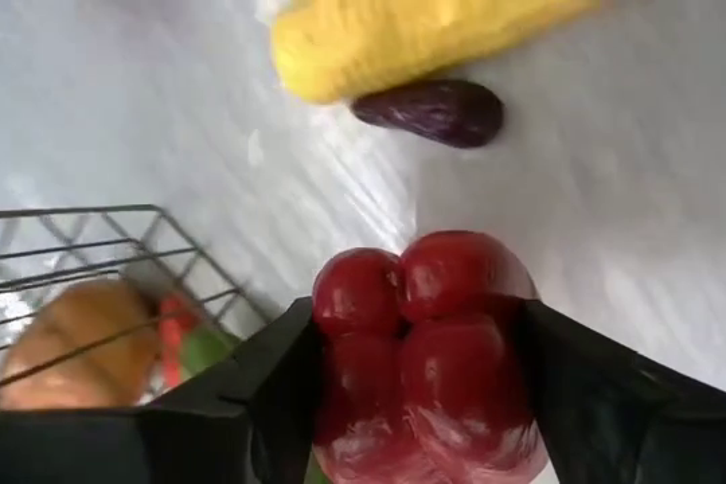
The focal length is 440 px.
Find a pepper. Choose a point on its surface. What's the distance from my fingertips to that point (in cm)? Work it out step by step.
Where the fingertips would meet: pixel (421, 322), depth ≈ 11.0 cm
Pepper: pixel (425, 418), depth ≈ 8.0 cm
Ahead = object depth − fingertip depth = 8.0 − 11.0 = -3.0 cm
Right of the fingertips ≈ -0.2 cm
Down from the fingertips ≈ 1.3 cm
Straight-line distance = √(ahead² + right² + down²) = √((-3.0)² + (-0.2)² + 1.3²) = 3.3 cm
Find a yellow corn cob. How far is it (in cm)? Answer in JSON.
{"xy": [354, 46], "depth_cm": 14.3}
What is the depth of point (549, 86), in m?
0.160
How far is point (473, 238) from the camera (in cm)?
9.4
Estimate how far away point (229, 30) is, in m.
0.195
